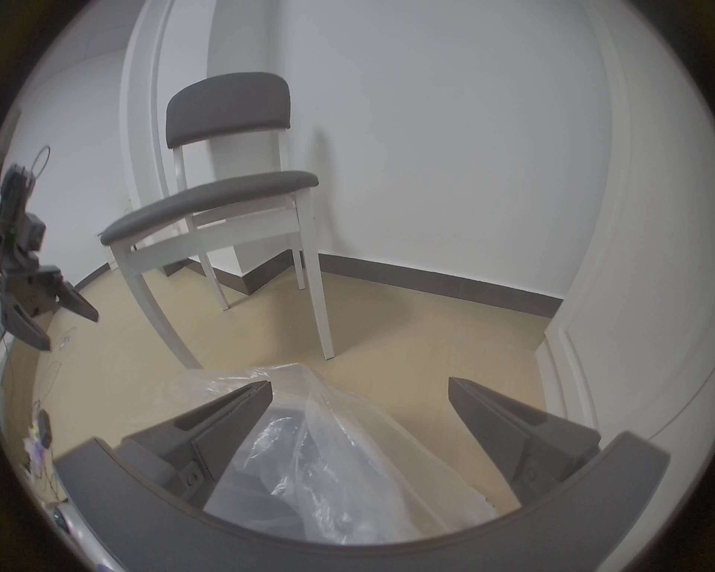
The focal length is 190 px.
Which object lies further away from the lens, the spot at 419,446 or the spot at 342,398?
In terms of distance to the camera, between the spot at 419,446 and the spot at 342,398 the larger belongs to the spot at 342,398.
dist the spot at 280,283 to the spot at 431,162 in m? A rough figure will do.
A string stretched from the spot at 280,283 to the spot at 431,162 would measure 0.75 meters.
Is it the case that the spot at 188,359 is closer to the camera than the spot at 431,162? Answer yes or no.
yes
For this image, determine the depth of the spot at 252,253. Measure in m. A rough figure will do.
The z-distance from the camera to the spot at 252,253 is 0.74 meters.
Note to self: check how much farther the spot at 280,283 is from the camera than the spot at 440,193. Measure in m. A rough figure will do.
Seen from the camera, the spot at 280,283 lies further off than the spot at 440,193 by about 0.29 meters.
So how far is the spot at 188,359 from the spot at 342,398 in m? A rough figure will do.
The real-world distance between the spot at 188,359 and the spot at 342,398 is approximately 0.37 meters.
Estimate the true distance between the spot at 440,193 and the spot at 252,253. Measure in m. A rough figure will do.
A string stretched from the spot at 440,193 to the spot at 252,253 would measure 0.74 meters.
